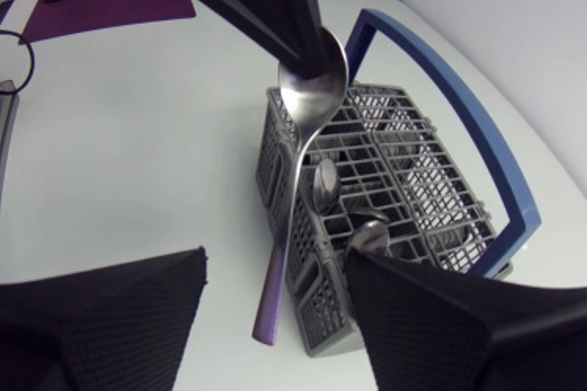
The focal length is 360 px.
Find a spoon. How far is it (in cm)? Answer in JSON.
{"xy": [324, 176], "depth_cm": 22.7}
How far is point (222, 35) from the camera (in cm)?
58.8
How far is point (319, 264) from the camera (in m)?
0.24
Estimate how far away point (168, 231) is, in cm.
33.6
